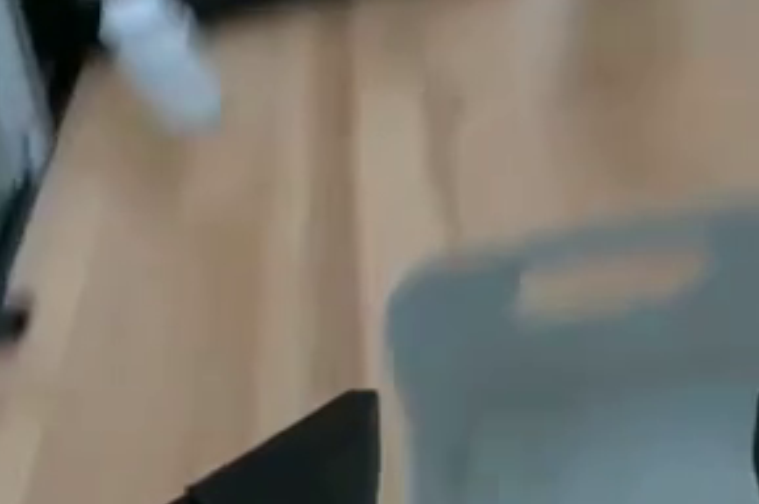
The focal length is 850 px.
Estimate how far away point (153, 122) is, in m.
0.487
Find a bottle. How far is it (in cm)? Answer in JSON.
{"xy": [148, 24], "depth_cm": 43.3}
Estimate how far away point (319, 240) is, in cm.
39.2
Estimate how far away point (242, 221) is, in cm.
41.2
